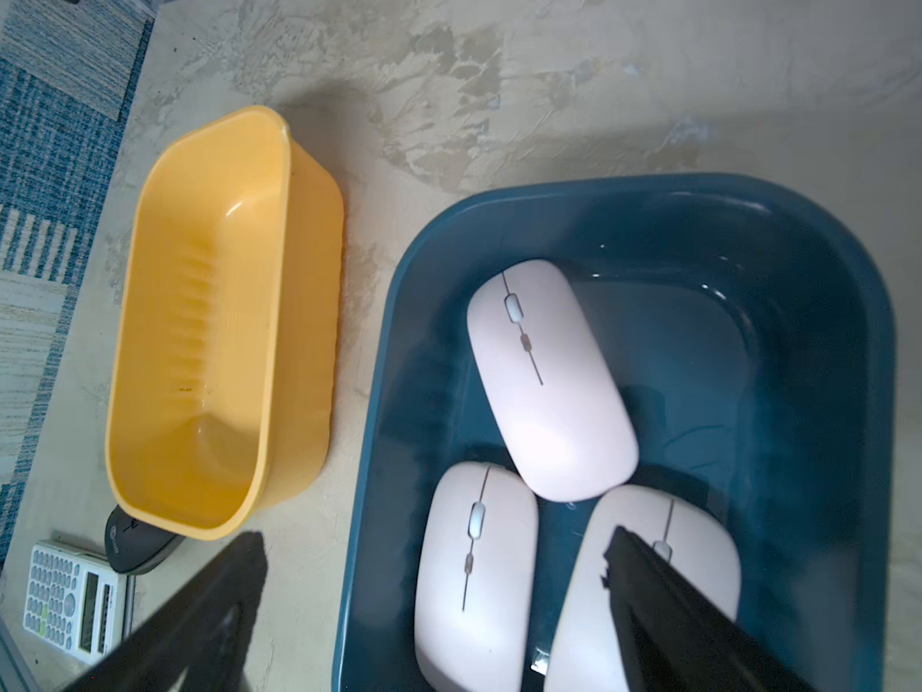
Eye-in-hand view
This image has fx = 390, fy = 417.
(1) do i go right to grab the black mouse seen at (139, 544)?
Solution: No.
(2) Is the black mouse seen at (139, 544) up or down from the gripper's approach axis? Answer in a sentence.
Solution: To aim directly at the black mouse seen at (139, 544), the end effector must shift, in its own frame, down.
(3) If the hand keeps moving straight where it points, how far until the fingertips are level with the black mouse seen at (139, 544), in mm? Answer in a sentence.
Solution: In the gripper's forward direction, the gap from the tips to the black mouse seen at (139, 544) measures 145 mm.
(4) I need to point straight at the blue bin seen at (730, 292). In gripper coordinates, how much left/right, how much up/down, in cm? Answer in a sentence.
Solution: To center the blue bin seen at (730, 292) on the tool axis, the gripper moves 13.1 cm to the right and 3.0 cm up.
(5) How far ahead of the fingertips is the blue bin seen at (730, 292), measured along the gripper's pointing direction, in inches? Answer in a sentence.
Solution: In the gripper's forward direction, the gap from the tips to the blue bin seen at (730, 292) measures 4.0 in.
